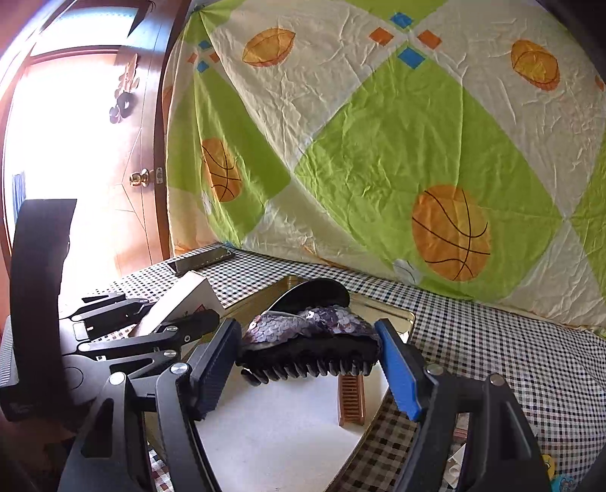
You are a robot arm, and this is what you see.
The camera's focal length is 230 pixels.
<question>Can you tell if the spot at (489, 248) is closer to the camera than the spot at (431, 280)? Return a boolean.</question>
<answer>True</answer>
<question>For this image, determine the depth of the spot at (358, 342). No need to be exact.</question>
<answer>0.10 m.</answer>
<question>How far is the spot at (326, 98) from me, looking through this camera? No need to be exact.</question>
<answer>0.35 m.</answer>
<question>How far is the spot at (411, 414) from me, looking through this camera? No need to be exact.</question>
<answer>0.06 m.</answer>
